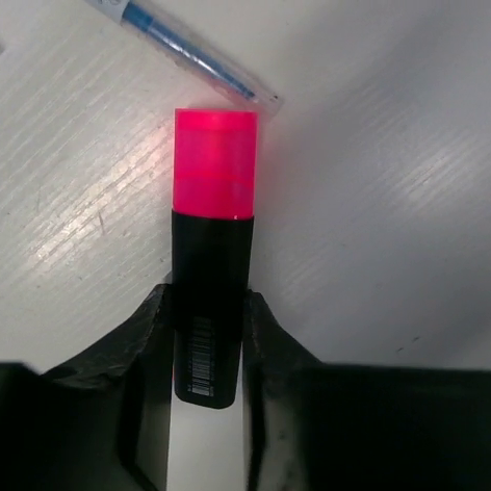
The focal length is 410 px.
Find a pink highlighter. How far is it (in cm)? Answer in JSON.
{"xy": [214, 140], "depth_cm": 11.7}
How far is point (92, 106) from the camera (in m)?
0.134
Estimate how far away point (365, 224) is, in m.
0.144
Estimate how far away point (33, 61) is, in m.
0.130
